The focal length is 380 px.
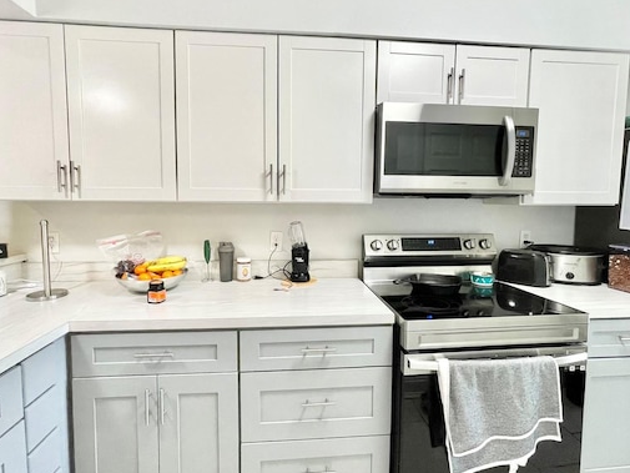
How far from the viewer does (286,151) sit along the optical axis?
1.75 m

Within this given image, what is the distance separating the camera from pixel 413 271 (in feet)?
6.84

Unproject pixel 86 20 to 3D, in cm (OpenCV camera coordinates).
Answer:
(-96, -91, 155)

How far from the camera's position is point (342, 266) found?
7.00 ft

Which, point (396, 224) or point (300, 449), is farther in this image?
point (396, 224)

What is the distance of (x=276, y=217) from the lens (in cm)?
209

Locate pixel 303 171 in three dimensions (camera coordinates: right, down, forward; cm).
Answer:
(-5, -31, 177)

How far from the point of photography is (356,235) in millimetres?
2151

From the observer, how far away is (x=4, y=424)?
1133 millimetres

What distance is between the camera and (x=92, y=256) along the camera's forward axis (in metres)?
2.01

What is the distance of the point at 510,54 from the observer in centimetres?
177

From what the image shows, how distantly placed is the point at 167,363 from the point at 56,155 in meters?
1.03

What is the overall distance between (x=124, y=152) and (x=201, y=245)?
2.03 feet

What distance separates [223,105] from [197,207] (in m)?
0.60

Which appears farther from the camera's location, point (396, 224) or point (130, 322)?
point (396, 224)

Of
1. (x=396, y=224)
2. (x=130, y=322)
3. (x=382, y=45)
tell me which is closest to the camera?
(x=130, y=322)

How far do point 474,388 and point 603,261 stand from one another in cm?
122

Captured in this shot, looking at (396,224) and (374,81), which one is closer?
(374,81)

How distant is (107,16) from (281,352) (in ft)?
5.13

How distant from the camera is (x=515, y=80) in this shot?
180 cm

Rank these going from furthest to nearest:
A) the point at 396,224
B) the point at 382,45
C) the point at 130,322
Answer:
the point at 396,224 → the point at 382,45 → the point at 130,322

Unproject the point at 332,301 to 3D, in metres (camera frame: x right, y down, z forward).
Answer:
(0.08, 0.28, 1.67)

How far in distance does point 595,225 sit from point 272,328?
1.95 meters
